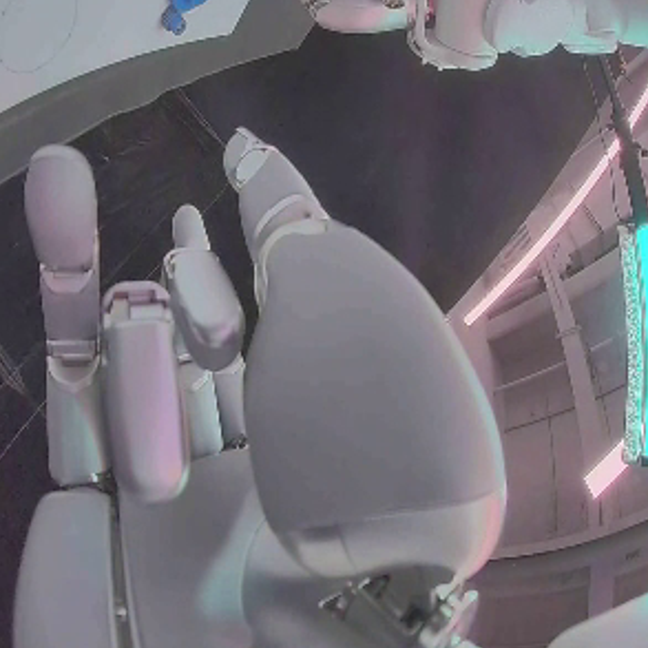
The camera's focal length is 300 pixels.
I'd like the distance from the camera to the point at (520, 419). Its depth is about 248.4cm.
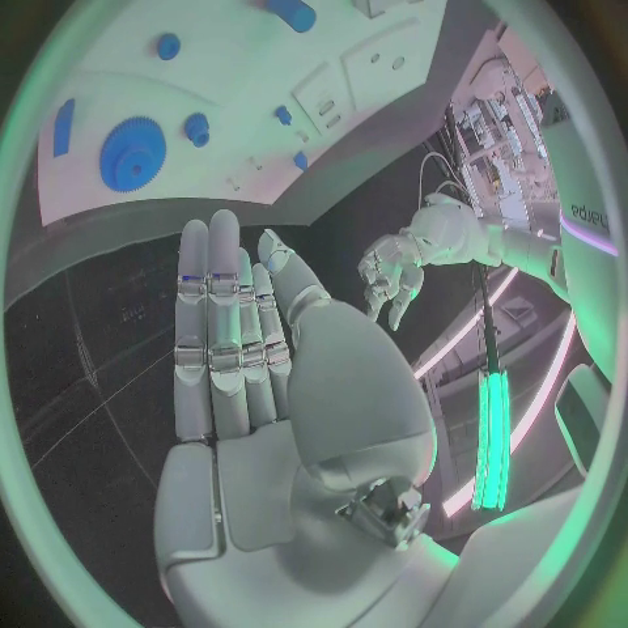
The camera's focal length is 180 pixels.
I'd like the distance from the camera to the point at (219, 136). Its depth is about 13.9cm.
